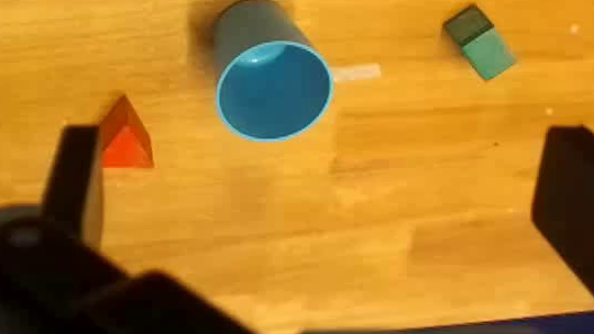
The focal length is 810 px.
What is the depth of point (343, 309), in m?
0.74
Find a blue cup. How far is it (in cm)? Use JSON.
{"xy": [273, 70], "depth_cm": 58.7}
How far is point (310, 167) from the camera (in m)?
0.66
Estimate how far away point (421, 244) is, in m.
0.71
